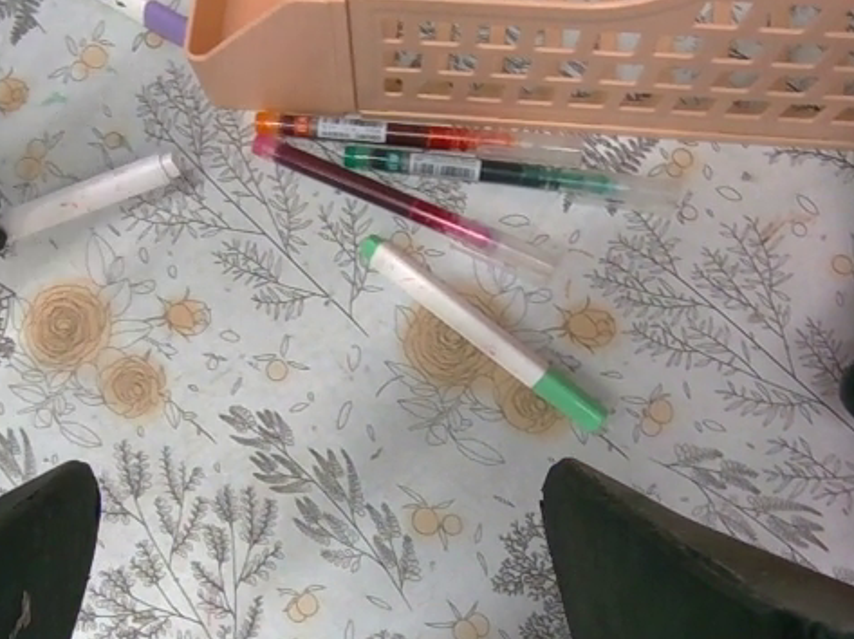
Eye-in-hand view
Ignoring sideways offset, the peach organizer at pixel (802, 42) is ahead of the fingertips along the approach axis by 0.17 m.
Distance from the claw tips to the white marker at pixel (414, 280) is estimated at 0.19 m.
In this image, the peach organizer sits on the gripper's right.
